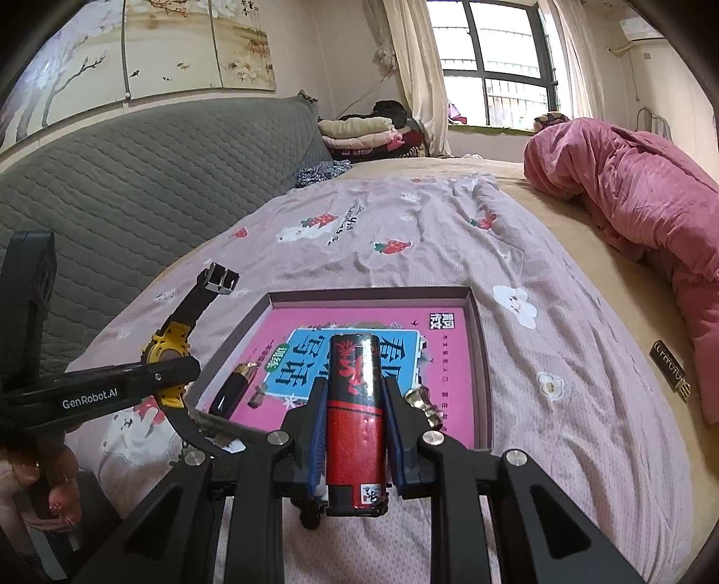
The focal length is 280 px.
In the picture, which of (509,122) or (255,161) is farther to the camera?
(509,122)

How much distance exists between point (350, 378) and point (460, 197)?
75.8cm

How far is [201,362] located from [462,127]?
295.0cm

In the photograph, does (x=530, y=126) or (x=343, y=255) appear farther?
(x=530, y=126)

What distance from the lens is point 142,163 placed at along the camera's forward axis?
0.55 meters

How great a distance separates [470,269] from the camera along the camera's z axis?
41.1 centimetres

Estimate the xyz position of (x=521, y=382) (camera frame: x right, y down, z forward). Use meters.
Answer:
(0.172, 0.071, 0.245)

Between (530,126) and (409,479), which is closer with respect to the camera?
(409,479)

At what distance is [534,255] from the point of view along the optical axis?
15.64 inches

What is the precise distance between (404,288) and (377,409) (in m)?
0.27

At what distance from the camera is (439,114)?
6.270 feet

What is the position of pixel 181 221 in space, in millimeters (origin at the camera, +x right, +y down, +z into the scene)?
(-568, -301, 726)

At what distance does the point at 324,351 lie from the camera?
0.33 metres

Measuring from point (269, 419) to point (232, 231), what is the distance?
2.290ft

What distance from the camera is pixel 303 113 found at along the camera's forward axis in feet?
4.61

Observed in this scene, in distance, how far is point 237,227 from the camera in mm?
786

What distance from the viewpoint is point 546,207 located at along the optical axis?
2.126 ft
